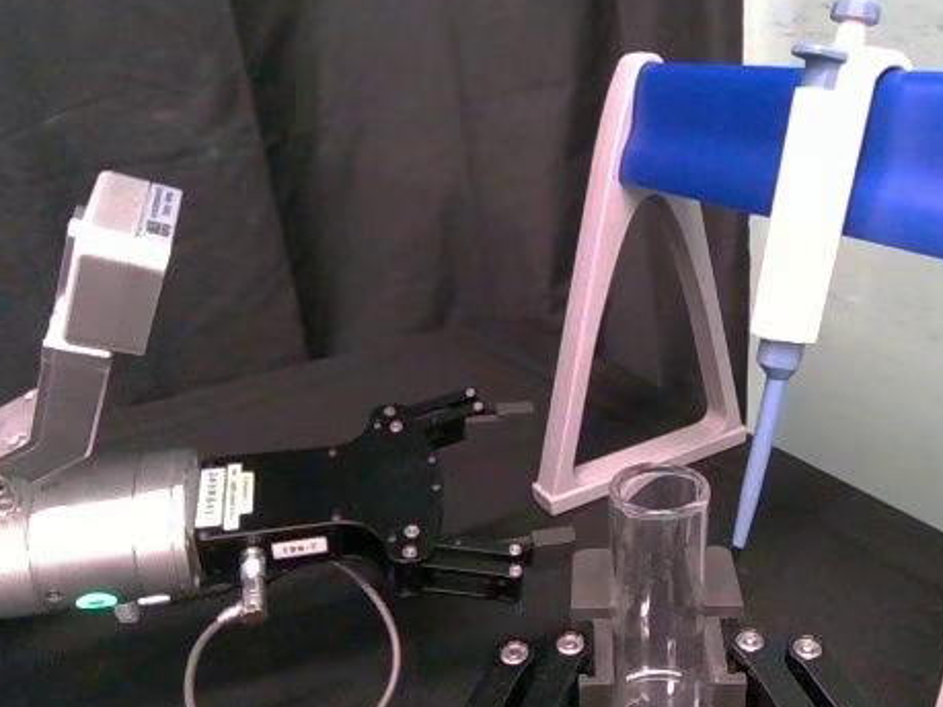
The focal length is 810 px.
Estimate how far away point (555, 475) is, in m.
0.524
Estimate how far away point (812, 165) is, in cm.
31.6
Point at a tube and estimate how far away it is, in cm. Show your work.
Location: (658, 500)
Opposite edges: (613, 601), (703, 601)
Apparent size = 703 − 613 = 90 px
True size ≈ 1.6 cm
Depth = focal length × true size ÷ apparent size = 810 × 1.6 ÷ 90 = 14.4 cm
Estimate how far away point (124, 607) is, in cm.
33.9
